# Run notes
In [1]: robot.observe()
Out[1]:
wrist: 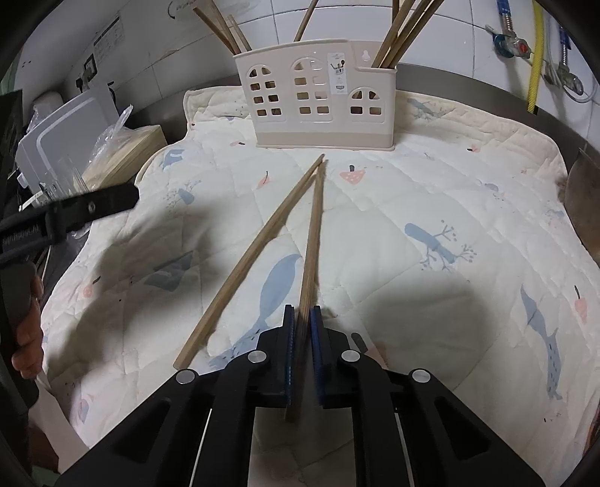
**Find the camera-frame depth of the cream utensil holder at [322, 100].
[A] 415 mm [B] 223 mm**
[B]

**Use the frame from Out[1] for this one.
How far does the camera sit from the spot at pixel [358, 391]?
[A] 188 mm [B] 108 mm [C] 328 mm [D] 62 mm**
[D]

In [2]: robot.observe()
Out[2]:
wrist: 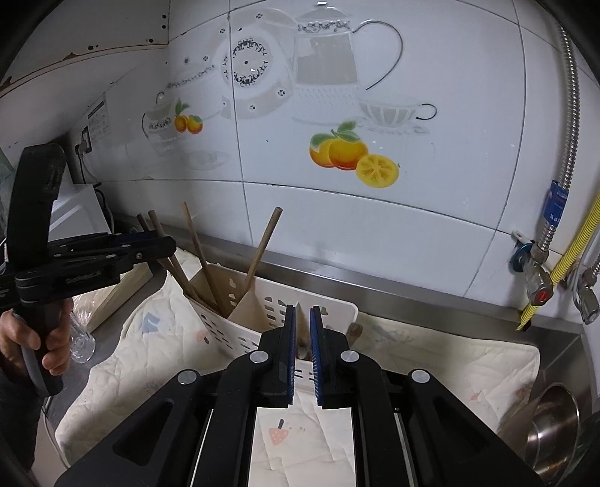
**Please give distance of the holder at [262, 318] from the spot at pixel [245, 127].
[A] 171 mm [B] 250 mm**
[B]

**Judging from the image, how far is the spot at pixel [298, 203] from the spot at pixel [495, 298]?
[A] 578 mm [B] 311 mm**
[B]

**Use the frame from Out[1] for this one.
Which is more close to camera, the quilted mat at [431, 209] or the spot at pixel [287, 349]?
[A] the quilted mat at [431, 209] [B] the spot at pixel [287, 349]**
[B]

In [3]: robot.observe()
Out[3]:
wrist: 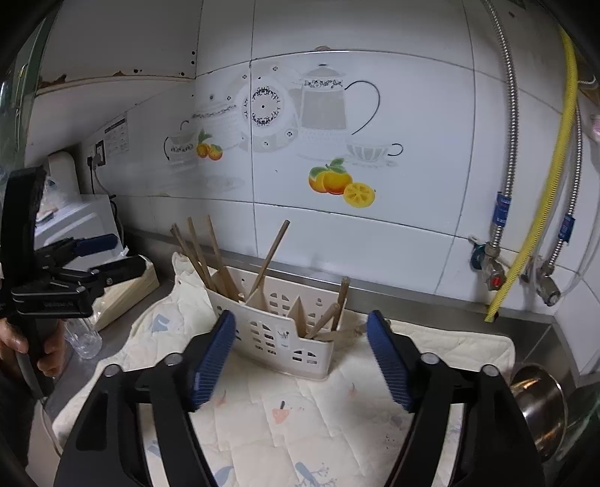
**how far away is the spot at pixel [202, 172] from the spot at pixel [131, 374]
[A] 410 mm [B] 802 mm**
[A]

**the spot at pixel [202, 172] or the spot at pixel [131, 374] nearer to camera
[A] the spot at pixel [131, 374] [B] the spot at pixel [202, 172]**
[A]

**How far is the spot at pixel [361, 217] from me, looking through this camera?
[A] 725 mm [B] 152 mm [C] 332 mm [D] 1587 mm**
[C]

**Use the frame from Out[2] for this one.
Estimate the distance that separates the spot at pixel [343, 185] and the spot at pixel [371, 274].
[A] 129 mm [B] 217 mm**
[A]

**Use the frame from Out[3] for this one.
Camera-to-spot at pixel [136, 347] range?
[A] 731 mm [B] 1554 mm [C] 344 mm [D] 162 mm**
[C]

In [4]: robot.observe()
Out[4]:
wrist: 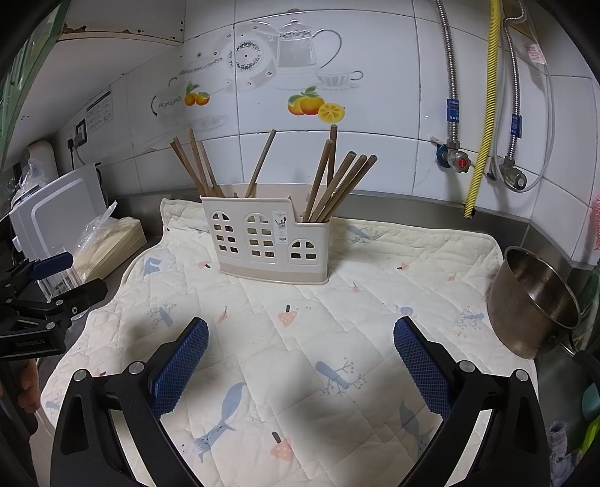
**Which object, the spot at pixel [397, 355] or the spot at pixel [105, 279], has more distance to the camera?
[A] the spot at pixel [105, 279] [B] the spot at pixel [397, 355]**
[A]

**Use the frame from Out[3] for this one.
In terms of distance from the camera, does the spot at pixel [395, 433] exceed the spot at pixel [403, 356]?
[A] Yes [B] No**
[A]

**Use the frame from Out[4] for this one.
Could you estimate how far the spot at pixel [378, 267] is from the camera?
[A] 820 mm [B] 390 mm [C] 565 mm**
[B]

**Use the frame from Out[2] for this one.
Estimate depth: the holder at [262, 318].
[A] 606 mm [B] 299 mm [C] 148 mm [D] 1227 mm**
[B]

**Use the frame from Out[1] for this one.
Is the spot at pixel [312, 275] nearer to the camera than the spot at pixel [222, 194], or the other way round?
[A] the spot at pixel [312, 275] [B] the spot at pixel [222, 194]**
[A]

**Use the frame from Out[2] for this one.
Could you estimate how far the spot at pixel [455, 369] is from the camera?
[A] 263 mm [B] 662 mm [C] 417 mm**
[A]

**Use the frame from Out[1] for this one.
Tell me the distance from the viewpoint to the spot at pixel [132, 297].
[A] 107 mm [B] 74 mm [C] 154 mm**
[C]

